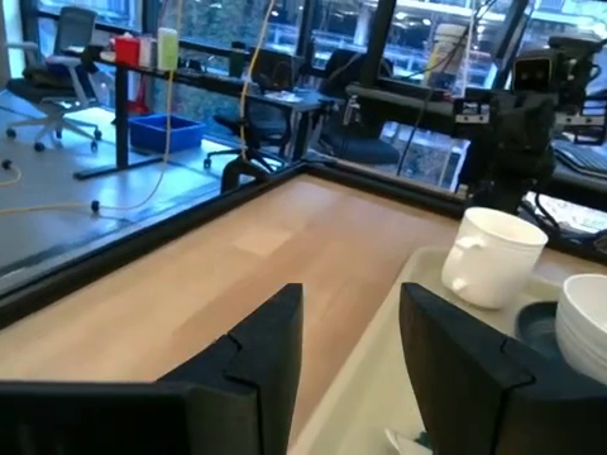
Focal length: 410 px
Prompt: Determine whether the white mug located at 495,252 is narrower than 4cm. Answer yes or no.
Response: No

Prompt: I want to know how far the white mug located at 495,252 is from the tray located at 366,406.
Response: Approx. 21.7cm

Prompt: In this picture, how far from the camera is the tray located at 366,406?
Response: Approx. 29.6cm

